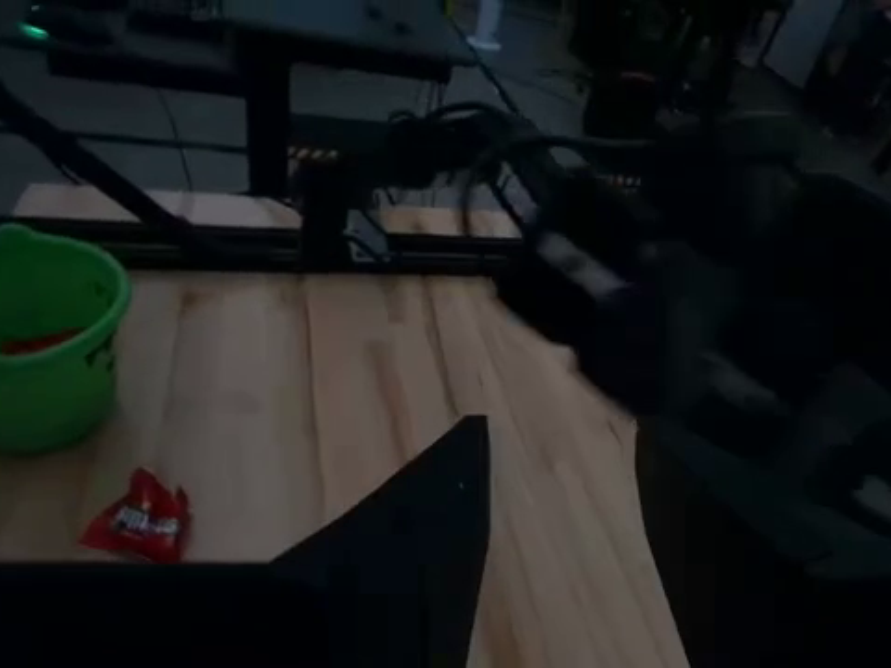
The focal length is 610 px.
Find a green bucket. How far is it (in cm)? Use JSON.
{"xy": [17, 284], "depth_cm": 51.2}
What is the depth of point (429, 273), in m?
0.835
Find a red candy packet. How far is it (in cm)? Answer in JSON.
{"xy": [142, 527], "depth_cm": 47.0}
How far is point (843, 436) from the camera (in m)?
0.198
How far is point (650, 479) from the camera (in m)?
0.098
